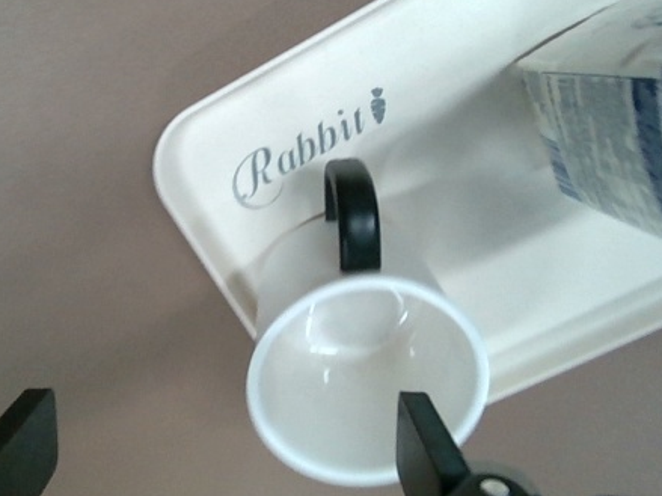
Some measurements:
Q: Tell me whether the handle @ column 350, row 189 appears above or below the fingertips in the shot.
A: above
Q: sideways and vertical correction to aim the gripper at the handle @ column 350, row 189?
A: right 4.3 cm / up 6.2 cm
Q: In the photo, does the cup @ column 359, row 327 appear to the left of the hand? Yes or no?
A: no
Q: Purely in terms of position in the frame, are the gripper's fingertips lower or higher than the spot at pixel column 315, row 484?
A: higher
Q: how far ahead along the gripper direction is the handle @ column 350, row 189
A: 6.1 cm
